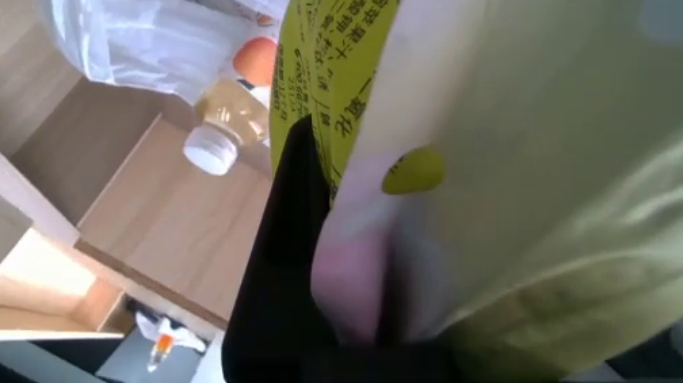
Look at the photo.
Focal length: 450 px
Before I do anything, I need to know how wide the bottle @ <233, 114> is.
6.9 centimeters
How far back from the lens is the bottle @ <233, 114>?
34.2 centimeters
